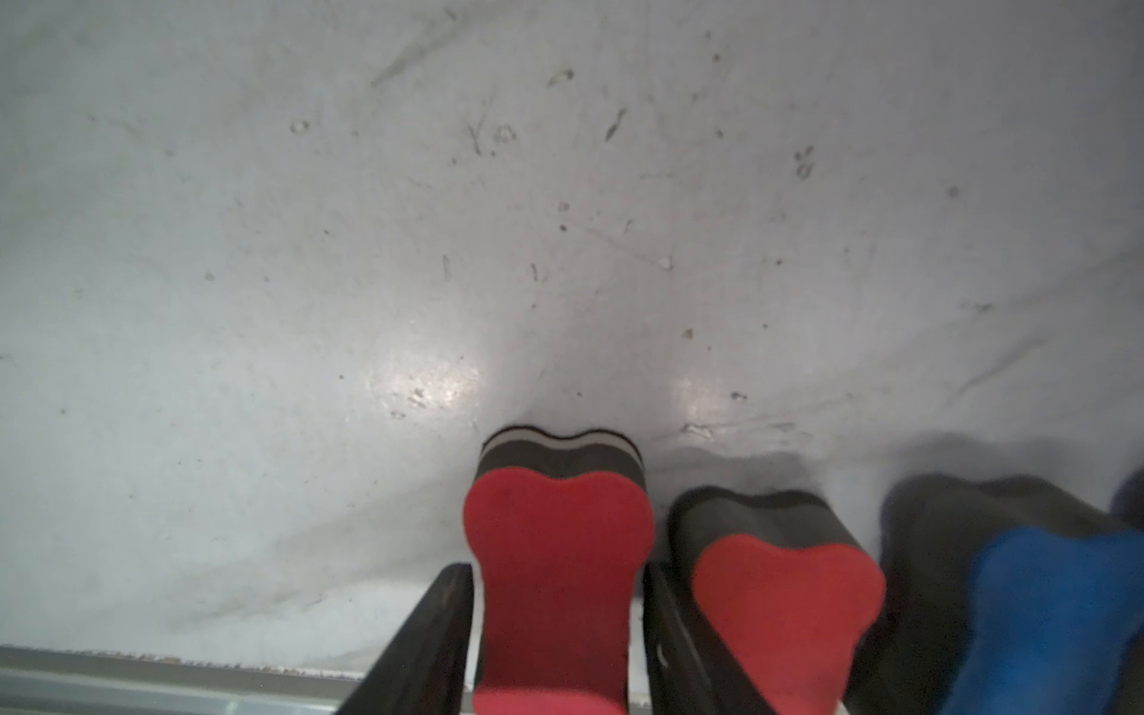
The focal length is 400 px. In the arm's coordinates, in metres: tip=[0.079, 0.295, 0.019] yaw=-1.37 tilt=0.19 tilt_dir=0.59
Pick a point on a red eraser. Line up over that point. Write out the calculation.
Red eraser: at (558, 594)
Spot straight below the gripper: (559, 586)
Error right in the picture ≈ 0.001 m
Error up in the picture ≈ 0.010 m
Picture right, in the arm's axes = (cos(yaw), sin(yaw)) = (cos(-1.37), sin(-1.37)) = (0.199, -0.980)
Picture up, in the arm's axes = (-sin(yaw), cos(yaw)) = (0.980, 0.199)
Move = error right × picture right + error up × picture up = 0.001 × (0.199, -0.980) + 0.010 × (0.980, 0.199) = (0.010, 0.001) m
New position = tip + move = (0.079, 0.295) + (0.010, 0.001) = (0.089, 0.296) m
Distance to move = √(0.010² + 0.001²) = 0.010 m
Already lined up (within 0.02 m)? 0.010 < 0.02, so yes
